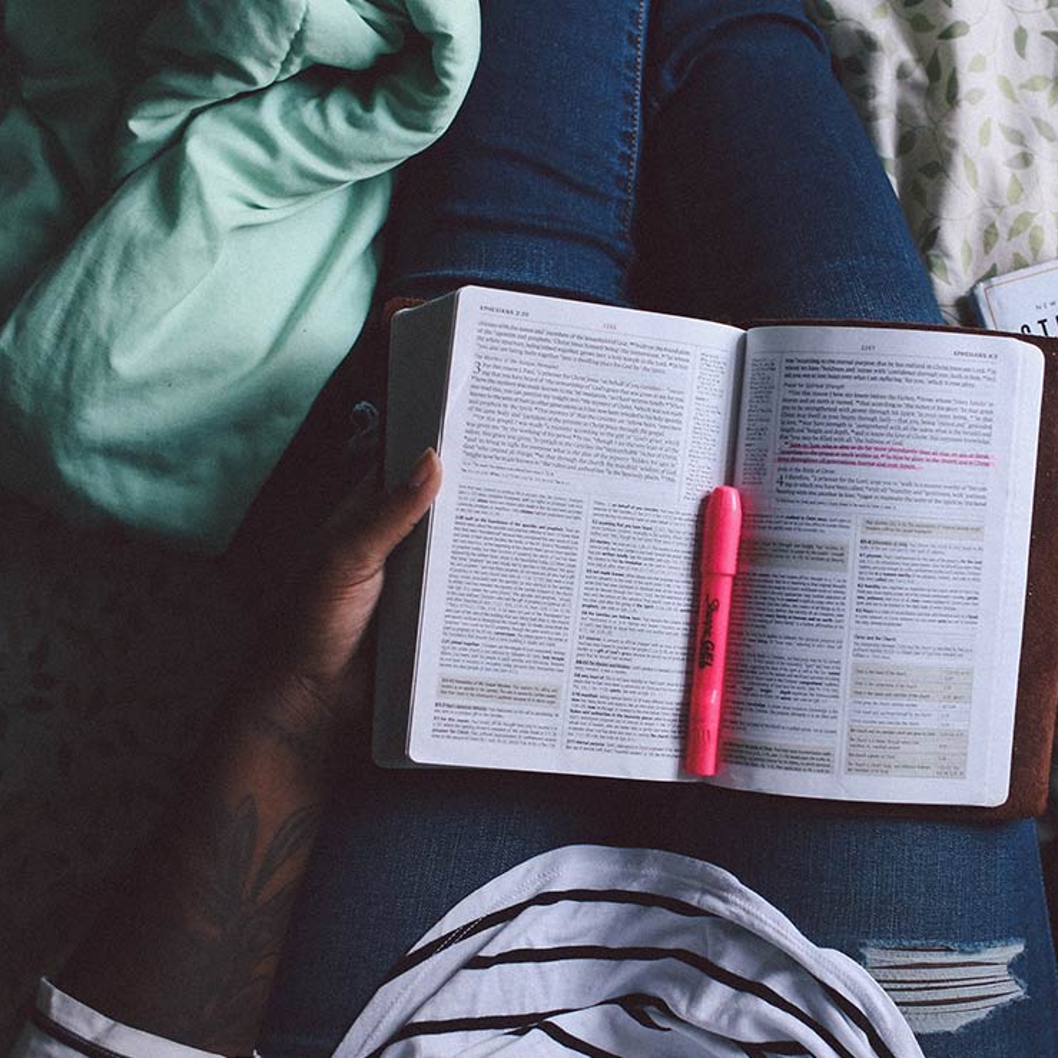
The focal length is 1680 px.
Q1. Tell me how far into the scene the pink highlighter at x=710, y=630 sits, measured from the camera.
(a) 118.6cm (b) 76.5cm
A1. (b)

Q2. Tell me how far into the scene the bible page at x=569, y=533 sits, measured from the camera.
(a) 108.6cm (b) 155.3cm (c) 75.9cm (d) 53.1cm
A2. (c)

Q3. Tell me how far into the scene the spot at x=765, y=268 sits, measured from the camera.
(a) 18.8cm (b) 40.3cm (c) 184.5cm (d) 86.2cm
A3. (d)

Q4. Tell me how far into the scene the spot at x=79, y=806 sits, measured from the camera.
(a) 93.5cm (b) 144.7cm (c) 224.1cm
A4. (a)

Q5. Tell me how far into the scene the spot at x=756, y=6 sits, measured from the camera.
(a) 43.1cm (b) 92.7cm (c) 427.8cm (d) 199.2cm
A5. (b)

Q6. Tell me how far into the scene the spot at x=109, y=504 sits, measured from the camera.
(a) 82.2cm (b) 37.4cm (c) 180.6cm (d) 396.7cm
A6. (a)

